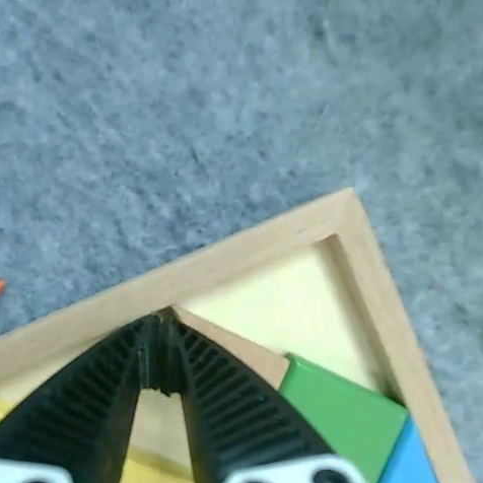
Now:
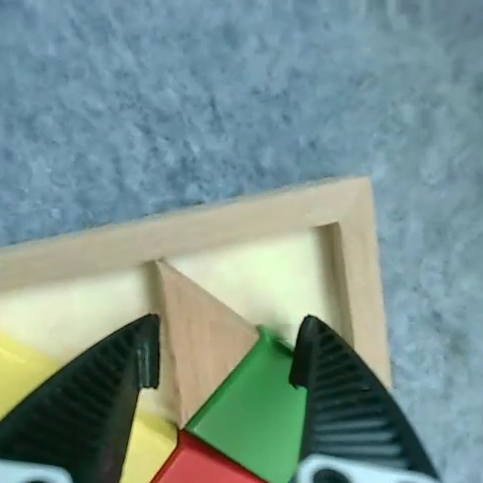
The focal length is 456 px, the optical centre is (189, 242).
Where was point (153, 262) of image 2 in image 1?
[170, 307]
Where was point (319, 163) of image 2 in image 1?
[303, 188]
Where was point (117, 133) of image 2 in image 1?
[113, 199]
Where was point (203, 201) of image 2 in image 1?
[204, 243]
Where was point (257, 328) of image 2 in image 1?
[284, 356]
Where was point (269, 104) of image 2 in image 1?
[244, 145]
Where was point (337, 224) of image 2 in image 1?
[335, 236]
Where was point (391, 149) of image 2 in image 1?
[366, 162]
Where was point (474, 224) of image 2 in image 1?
[466, 213]
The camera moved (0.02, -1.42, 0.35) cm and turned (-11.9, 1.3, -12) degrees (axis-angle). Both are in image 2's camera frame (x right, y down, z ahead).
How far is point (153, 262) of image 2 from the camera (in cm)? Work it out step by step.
Same point in image 1: (170, 307)
Lens distortion: small
With the camera's turn undone = (170, 307) rotated by (11.9, -1.3, 12) degrees = (157, 206)
Shift in y = 206 - 262 = -56 px
Pixels from centre = 206 - 242 = -36 px
Depth = (focal length * move down - pixels from centre * move ahead) / shift = (456 * (-1.42) - (-36) * 0.35) / (-56) = (-647.52 - (-12.6)) / (-56) = -634.92 / (-56) = 11.3 cm
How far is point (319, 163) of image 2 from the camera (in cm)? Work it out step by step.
Same point in image 1: (303, 188)
Lens distortion: small
With the camera's turn undone = (303, 188) rotated by (11.9, -1.3, 12) degrees = (316, 115)
Shift in y = 115 - 163 = -48 px
Pixels from centre = 115 - 242 = -127 px
Depth = (focal length * move down - pixels from centre * move ahead) / shift = (456 * (-1.42) - (-127) * 0.35) / (-48) = (-647.52 - (-44.45)) / (-48) = -603.07 / (-48) = 12.6 cm
